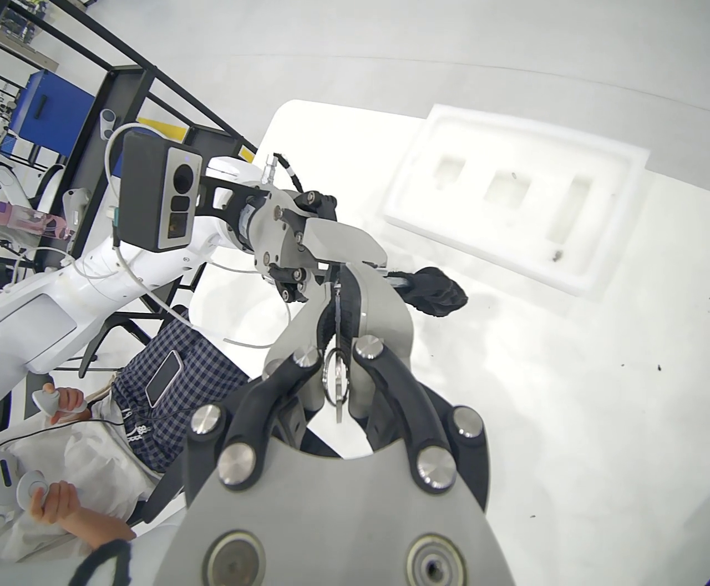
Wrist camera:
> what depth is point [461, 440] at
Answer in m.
I'd say 0.065 m.
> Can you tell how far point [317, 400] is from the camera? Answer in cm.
Roughly 9.1 cm from the viewpoint.
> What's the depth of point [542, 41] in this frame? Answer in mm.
The depth is 982 mm.
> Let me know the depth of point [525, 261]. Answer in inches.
Roughly 13.8 in from the viewpoint.
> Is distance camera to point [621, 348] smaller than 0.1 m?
no
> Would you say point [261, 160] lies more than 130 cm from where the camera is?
no
